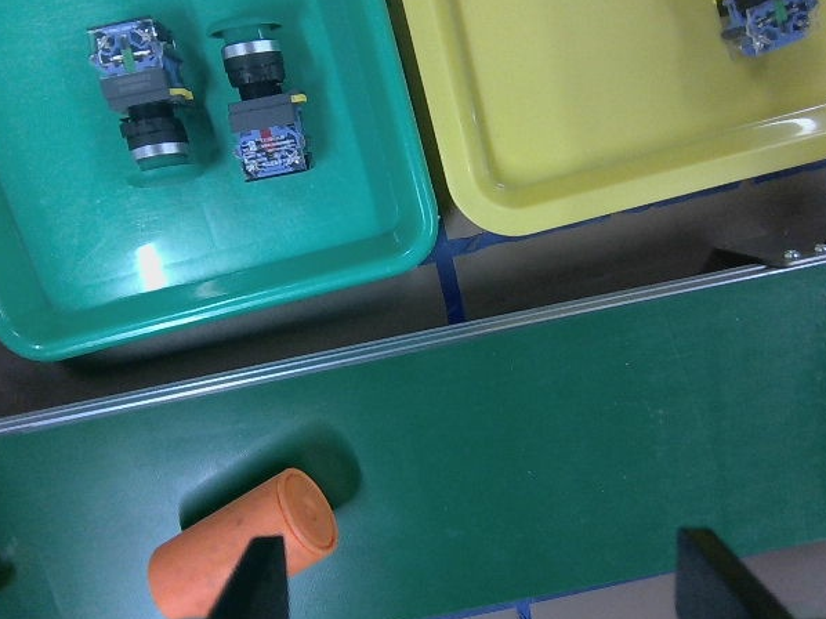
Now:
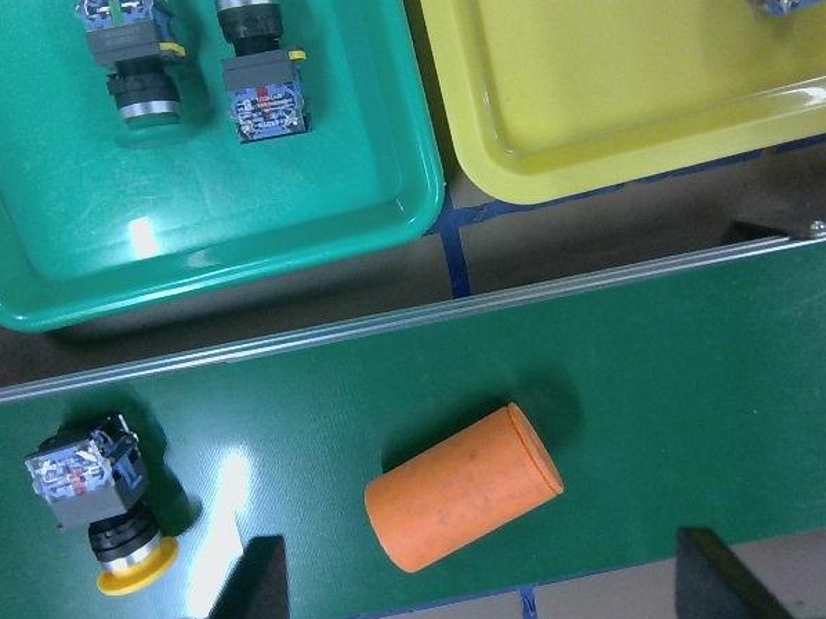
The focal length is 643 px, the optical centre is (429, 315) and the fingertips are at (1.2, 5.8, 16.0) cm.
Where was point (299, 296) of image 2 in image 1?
[300, 323]
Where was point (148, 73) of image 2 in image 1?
[158, 117]
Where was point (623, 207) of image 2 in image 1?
[609, 237]
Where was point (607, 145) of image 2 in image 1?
[592, 179]
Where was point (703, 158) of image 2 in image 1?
[685, 190]
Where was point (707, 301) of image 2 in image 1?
[687, 327]
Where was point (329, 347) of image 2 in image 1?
[326, 374]
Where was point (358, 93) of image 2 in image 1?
[356, 132]
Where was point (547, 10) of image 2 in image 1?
[534, 52]
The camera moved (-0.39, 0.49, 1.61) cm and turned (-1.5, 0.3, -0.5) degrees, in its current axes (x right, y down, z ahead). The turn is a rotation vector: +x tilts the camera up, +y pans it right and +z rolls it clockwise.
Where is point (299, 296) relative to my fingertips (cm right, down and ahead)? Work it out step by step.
Match in image 1: (300, 323)
Lens distortion: small
With the camera's turn undone = (300, 323) rotated by (1.5, -0.3, 0.5) degrees = (296, 305)
Disparity in y = 305 − 296 = 9 px, too small to triangulate
Estimated depth ≈ 35.8 cm
Right of the camera = (x − centre x) × depth ÷ focal length = (299 − 429) × 35.8 ÷ 643 = -7.2 cm
Down from the camera = (y − centre y) × depth ÷ focal length = (296 − 315) × 35.8 ÷ 643 = -1.1 cm
From the fingertips = (right, down, depth) − fingertips = (-7.2, -1.1, 35.8) − (1.2, 5.8, 16.0) = (-8.4, -6.9, 19.8) cm
Is that point where the fingertips would close? no
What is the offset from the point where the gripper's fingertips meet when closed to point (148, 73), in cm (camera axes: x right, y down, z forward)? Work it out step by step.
Match in image 1: (158, 117)
Lens distortion: small
With the camera's turn undone = (158, 117) rotated by (1.5, -0.3, 0.5) degrees = (154, 96)
Disparity in y = 96 − 73 = 23 px
Pixels from centre = 96 − 315 = -219 px
Depth = (focal length × move down − pixels from centre × move ahead) ÷ disparity = (643 × 0.49 − (-219) × 1.61) ÷ 23 = (315.07 − (-352.59)) ÷ 23 = 667.66 ÷ 23 = 29.0 cm
Right of the camera = (x − centre x) × depth ÷ focal length = (148 − 429) × 29.0 ÷ 643 = -12.7 cm
Down from the camera = (y − centre y) × depth ÷ focal length = (73 − 315) × 29.0 ÷ 643 = -10.9 cm
From the fingertips = (right, down, depth) − fingertips = (-12.7, -10.9, 29.0) − (1.2, 5.8, 16.0) = (-13.9, -16.7, 13.0) cm
Is that point where the fingertips would close? no
